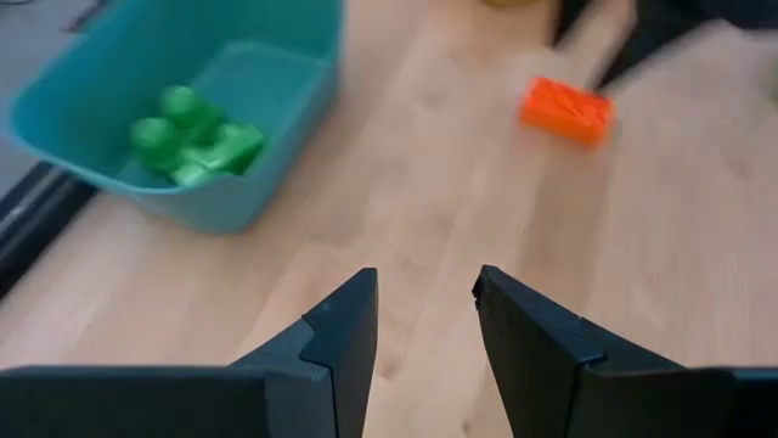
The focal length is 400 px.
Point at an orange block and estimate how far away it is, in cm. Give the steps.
Pixel: (565, 110)
Edges: (526, 96), (610, 127)
Apparent size = √((610 − 526)² + (127 − 96)²) = 90 px
True size ≈ 6.3 cm
Depth = focal length × true size / apparent size = 400 × 6.3 / 90 = 28.0 cm
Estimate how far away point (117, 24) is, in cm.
26.1
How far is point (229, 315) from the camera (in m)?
0.243
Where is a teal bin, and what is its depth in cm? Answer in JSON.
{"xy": [244, 49], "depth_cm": 34.5}
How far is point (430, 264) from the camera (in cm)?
25.7
